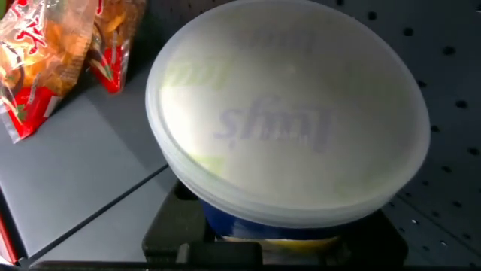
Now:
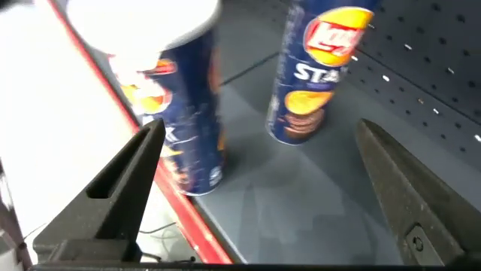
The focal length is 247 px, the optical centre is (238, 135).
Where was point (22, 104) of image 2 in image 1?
out of view
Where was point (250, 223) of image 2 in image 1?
out of view
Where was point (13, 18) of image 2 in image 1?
out of view
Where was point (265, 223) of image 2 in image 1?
out of view
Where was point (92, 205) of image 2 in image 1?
on the gripper
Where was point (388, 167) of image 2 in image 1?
on the gripper
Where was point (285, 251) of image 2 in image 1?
out of view
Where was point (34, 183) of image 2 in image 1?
out of view
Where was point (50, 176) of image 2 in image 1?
out of view
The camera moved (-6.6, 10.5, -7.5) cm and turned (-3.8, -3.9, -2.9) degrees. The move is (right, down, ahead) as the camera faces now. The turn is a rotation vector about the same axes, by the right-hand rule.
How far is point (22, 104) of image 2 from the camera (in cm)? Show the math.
Same point in image 1: out of view, so can't triangulate
Estimated depth ≈ 157.6 cm
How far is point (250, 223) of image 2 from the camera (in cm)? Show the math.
Same point in image 1: out of view, so can't triangulate
Estimated depth ≈ 26.6 cm
